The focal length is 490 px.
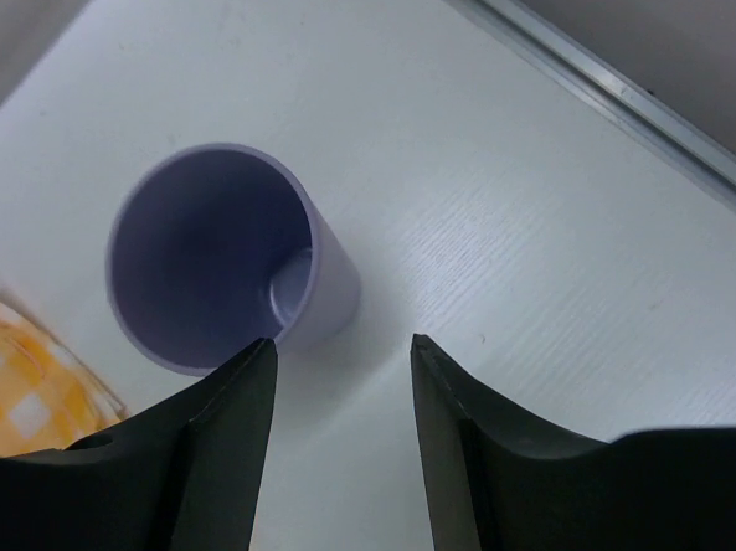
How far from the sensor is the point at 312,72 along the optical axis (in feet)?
1.07

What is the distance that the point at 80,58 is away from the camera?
0.37m

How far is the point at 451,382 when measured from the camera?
0.336 feet

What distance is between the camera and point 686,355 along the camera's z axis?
25.8 centimetres

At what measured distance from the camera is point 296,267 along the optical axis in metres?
0.31

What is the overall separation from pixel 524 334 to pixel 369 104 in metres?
0.17

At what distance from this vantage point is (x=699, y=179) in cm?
27.2

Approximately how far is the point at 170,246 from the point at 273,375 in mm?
91

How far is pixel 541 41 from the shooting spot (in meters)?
0.30

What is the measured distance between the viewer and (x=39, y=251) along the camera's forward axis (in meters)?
0.35

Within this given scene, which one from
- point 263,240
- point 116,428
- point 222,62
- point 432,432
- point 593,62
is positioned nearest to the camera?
point 116,428

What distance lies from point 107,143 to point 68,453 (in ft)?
1.13

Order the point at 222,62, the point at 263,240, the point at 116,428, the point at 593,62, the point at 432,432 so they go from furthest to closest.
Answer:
the point at 222,62
the point at 593,62
the point at 263,240
the point at 432,432
the point at 116,428

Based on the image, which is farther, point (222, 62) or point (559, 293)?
point (222, 62)

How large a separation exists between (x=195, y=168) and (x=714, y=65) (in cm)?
27.0

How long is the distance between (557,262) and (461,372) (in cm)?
19.1

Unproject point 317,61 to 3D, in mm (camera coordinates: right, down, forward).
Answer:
(-34, -143, 328)

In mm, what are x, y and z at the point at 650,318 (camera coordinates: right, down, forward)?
(152, 23, 264)

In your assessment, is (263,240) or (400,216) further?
(400,216)

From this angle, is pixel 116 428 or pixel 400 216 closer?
pixel 116 428

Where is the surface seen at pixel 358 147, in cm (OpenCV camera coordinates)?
(-0.6, -8.1, 31.2)

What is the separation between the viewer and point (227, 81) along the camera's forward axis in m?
0.34

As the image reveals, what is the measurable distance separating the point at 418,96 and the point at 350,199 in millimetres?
78
